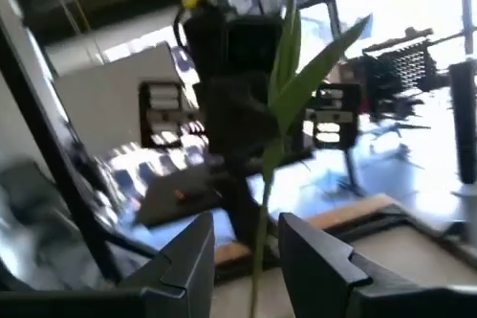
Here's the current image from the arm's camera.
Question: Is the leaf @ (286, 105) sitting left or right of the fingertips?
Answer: right

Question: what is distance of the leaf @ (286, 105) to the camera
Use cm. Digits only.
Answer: 18.4

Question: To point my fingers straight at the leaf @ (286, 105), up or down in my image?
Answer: up

